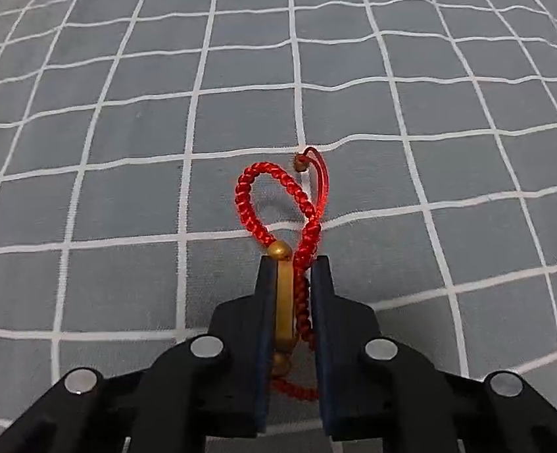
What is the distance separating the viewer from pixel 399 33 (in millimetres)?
208

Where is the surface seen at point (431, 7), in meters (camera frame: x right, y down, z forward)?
(0.099, -0.139, 0.221)

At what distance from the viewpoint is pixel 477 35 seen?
0.209 metres

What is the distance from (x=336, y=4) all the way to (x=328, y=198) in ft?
0.455

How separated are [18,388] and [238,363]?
113mm

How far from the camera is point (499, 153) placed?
0.170 meters

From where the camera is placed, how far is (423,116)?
18.1 cm

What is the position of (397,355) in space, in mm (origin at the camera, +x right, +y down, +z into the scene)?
(22, 25, 72)

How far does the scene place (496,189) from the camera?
161mm

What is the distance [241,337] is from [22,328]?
0.110m

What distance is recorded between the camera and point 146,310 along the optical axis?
0.459 ft

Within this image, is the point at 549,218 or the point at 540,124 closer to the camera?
the point at 549,218

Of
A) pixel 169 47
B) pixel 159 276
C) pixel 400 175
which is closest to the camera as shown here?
pixel 159 276

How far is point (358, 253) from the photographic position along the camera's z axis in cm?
15.0

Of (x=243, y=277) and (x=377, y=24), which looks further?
(x=377, y=24)

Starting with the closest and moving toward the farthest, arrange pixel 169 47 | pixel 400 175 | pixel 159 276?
pixel 159 276
pixel 400 175
pixel 169 47

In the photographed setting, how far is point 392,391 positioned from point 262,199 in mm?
106

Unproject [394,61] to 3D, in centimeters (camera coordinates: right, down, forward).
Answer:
(6.2, -8.7, 19.8)

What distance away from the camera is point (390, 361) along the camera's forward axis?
7.0 centimetres

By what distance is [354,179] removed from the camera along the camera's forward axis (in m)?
0.165

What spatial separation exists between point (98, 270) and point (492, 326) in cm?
15.1

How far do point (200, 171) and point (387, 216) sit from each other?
3.07 inches

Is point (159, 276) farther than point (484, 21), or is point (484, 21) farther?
point (484, 21)
